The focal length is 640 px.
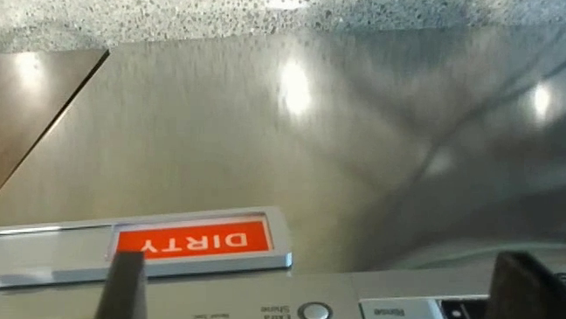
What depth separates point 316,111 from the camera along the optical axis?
568 millimetres

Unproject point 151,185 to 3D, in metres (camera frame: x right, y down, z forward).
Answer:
(-0.087, 0.017, 0.414)

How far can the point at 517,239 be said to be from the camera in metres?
0.35

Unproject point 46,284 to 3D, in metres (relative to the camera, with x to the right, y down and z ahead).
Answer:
(-0.111, 0.058, 0.286)

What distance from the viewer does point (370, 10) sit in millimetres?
949

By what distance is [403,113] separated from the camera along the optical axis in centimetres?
56.1

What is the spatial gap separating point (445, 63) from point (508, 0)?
0.29 m

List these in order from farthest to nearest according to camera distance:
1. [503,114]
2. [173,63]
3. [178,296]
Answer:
[173,63]
[503,114]
[178,296]

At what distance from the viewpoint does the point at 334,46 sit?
0.82 m

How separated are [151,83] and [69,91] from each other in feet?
0.28

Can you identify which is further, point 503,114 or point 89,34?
point 89,34

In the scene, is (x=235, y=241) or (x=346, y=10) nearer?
(x=235, y=241)

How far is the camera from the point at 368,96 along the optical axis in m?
0.61

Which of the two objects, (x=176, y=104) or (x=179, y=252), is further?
(x=176, y=104)

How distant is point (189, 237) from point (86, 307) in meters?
0.07

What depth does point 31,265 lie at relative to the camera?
289 mm

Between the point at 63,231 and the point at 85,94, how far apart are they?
12.97 inches

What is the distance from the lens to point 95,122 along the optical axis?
1.771 feet

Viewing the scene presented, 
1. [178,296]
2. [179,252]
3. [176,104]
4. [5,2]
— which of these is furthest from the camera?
[5,2]

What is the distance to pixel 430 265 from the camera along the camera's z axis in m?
0.32

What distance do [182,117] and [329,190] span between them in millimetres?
197

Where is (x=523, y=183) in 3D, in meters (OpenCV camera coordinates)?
(0.146, 0.016, 0.421)

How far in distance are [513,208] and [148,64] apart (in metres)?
0.49
